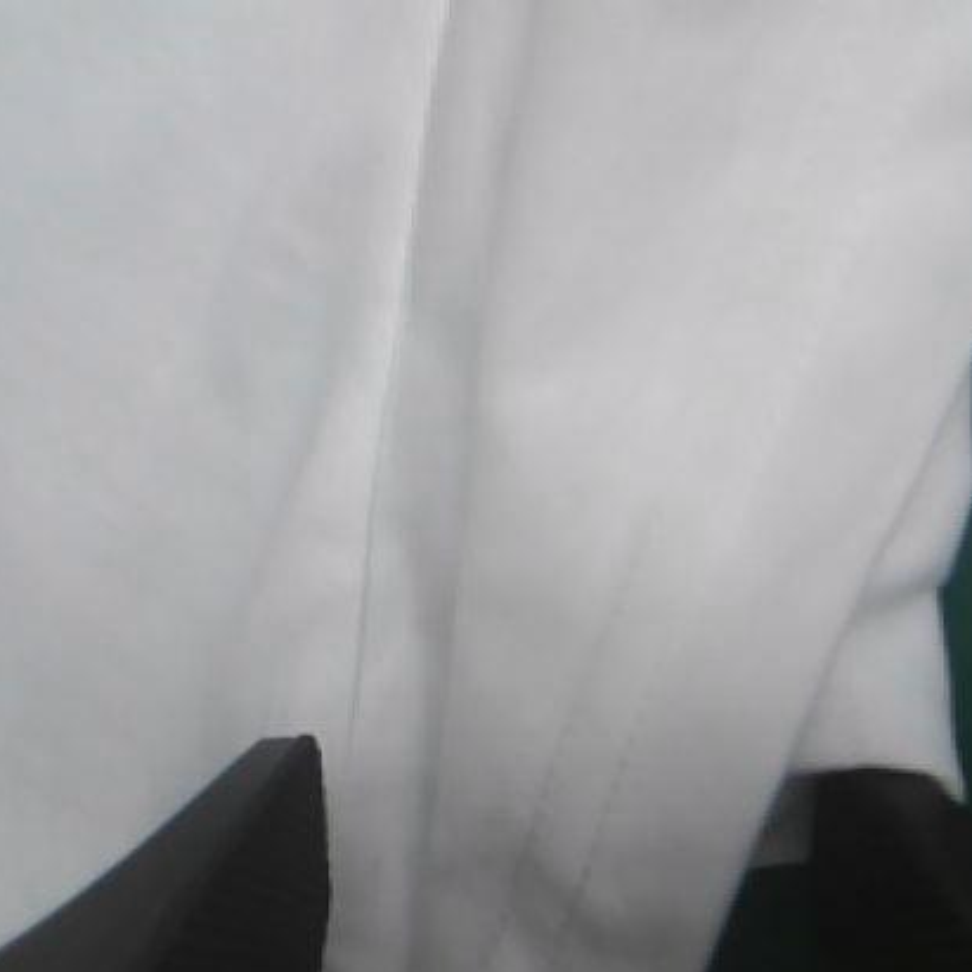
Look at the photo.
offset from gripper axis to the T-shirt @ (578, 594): 0.0 inches to the right, 1.1 inches up
